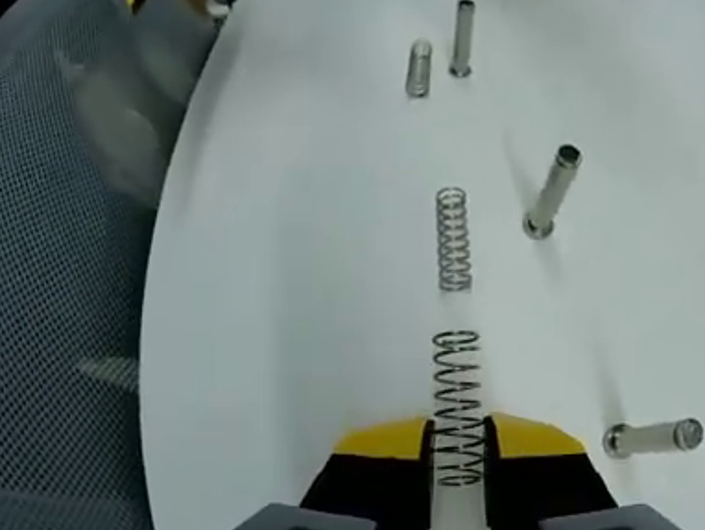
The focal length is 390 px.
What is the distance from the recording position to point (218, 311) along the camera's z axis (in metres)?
0.196

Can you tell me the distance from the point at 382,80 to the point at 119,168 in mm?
201

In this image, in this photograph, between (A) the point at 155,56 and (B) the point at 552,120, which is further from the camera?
(A) the point at 155,56

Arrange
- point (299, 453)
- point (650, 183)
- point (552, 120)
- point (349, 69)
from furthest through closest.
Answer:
point (349, 69)
point (552, 120)
point (650, 183)
point (299, 453)

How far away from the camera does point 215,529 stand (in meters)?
0.147

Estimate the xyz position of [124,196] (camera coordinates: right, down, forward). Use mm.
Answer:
(-164, -44, 240)

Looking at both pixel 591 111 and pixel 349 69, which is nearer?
pixel 591 111

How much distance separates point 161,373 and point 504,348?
0.571ft

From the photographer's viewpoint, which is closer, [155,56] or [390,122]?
[390,122]

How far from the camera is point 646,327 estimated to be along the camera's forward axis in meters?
0.153

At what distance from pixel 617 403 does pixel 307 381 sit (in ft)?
0.471

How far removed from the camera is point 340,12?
315 millimetres

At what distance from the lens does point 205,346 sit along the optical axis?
0.188 metres

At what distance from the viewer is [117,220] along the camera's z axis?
0.232 metres

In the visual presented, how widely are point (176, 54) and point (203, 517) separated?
1.134 ft

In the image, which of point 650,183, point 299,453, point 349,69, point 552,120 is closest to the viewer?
point 299,453

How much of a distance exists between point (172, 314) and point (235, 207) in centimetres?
7.1

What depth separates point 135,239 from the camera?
242mm

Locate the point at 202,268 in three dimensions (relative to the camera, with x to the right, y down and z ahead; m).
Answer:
(-0.085, 0.003, 0.209)

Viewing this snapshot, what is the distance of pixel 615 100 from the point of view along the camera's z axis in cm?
22.2

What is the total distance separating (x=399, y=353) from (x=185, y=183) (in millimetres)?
175

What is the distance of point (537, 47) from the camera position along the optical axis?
25.9cm

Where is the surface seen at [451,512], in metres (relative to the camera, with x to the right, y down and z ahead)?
(0.035, 0.105, 0.137)
